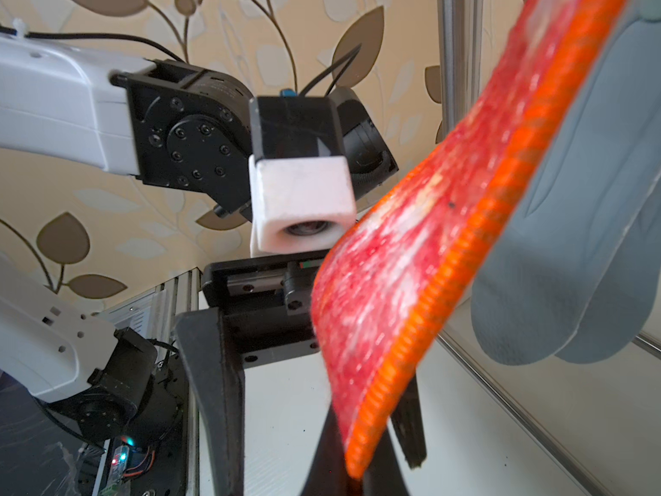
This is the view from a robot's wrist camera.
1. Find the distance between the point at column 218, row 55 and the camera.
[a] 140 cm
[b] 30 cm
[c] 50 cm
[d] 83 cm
[c]
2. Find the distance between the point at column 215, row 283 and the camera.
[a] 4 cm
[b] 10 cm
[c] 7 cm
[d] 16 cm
[d]
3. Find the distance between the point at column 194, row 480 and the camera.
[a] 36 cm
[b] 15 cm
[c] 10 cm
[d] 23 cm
[a]
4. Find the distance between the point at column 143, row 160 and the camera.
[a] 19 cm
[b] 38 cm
[a]
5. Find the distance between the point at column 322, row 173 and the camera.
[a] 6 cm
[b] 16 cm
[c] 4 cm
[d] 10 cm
[d]
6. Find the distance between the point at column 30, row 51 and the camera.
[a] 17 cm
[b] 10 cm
[a]
